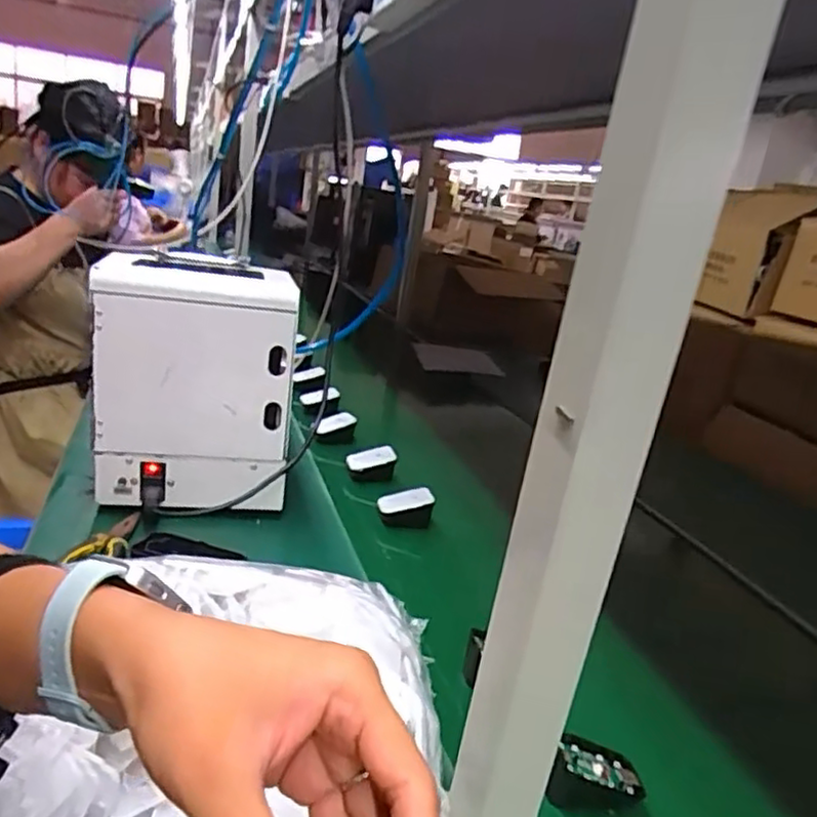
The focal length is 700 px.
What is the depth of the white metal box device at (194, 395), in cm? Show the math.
Edges: (191, 251), (191, 510)
True span ≈ 30.8 cm
Apparent span = 510 − 251 = 259 px
Depth = focal length × true span ÷ apparent span = 700 × 30.8 ÷ 259 = 83.2 cm
